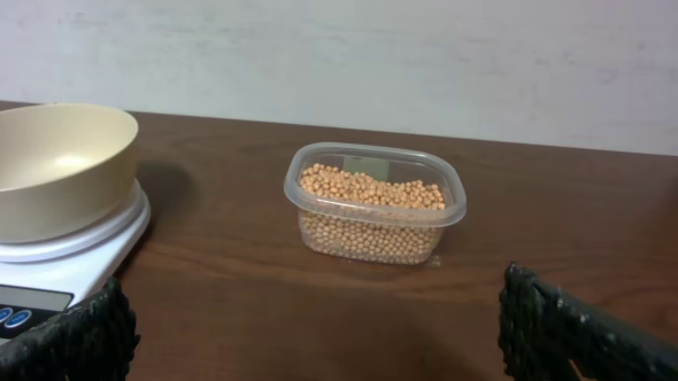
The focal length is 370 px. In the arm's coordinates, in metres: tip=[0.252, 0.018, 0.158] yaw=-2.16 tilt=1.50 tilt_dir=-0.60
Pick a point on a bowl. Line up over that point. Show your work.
Bowl: at (40, 160)
Spot straight below the gripper: below the picture
Gap right in the picture ≈ -0.265 m
Gap up in the picture ≈ 0.269 m
Picture right, in the arm's axes = (cos(yaw), sin(yaw)) = (cos(-2.16), sin(-2.16)) = (-0.556, -0.831)
Picture up, in the arm's axes = (-sin(yaw), cos(yaw)) = (0.831, -0.556)
Move = gap right · picture right + gap up · picture up = -0.265 · (-0.556, -0.831) + 0.269 · (0.831, -0.556) = (0.371, 0.071) m
Goal = tip + move = (0.252, 0.018) + (0.371, 0.071) = (0.623, 0.089) m
Distance to move = √(0.371² + 0.071²) = 0.378 m
Lined up already (within 0.02 m)? 0.378 ≥ 0.02, so no
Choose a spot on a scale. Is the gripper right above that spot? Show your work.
Scale: at (13, 284)
Spot straight below the gripper: below the picture
Gap right in the picture ≈ -0.217 m
Gap up in the picture ≈ 0.140 m
Picture right, in the arm's axes = (cos(yaw), sin(yaw)) = (cos(-2.16), sin(-2.16)) = (-0.556, -0.831)
Picture up, in the arm's axes = (-sin(yaw), cos(yaw)) = (0.831, -0.556)
Move = gap right · picture right + gap up · picture up = -0.217 · (-0.556, -0.831) + 0.140 · (0.831, -0.556) = (0.237, 0.102) m
Goal = tip + move = (0.252, 0.018) + (0.237, 0.102) = (0.489, 0.120) m
Distance to move = √(0.237² + 0.102²) = 0.258 m
Lined up (within 0.02 m)? 0.258 ≥ 0.02, so no
